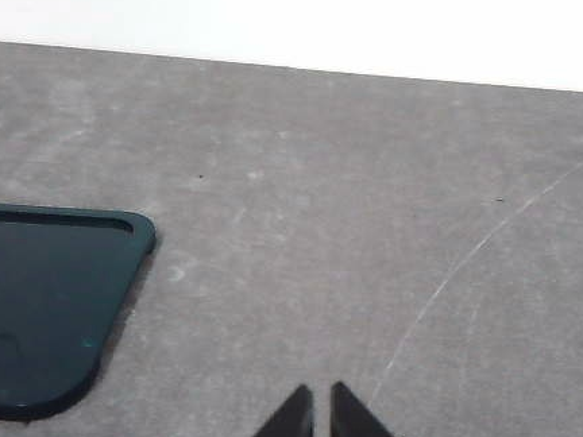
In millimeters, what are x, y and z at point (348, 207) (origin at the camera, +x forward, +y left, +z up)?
(429, -41, 8)

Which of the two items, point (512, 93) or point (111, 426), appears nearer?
point (111, 426)

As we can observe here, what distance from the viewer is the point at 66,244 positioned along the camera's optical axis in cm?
36.1

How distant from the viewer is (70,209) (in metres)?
0.39

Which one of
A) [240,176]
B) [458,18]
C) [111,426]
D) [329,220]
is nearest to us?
[111,426]

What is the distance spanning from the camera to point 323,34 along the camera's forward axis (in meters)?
0.69

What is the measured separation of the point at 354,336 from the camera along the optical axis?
31.0 centimetres

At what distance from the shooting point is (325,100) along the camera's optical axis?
617mm

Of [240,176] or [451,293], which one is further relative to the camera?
[240,176]

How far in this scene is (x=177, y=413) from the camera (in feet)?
0.85

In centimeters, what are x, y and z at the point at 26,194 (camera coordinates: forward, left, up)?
(41.6, 17.6, 1.5)

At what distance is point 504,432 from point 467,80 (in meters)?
0.52

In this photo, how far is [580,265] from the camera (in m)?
0.38

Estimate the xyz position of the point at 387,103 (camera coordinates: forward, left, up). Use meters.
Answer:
(0.623, -0.098, 0.117)

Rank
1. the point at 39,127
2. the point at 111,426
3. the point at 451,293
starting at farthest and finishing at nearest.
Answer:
1. the point at 39,127
2. the point at 451,293
3. the point at 111,426

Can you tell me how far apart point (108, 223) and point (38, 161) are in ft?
0.38

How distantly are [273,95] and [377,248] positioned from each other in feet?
0.93

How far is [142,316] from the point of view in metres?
0.32

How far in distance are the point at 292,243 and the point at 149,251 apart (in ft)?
0.29

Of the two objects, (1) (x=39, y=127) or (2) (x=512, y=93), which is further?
(2) (x=512, y=93)

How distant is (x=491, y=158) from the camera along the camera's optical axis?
1.704 feet

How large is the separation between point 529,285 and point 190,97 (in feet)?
1.22

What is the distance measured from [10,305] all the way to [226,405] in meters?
0.13
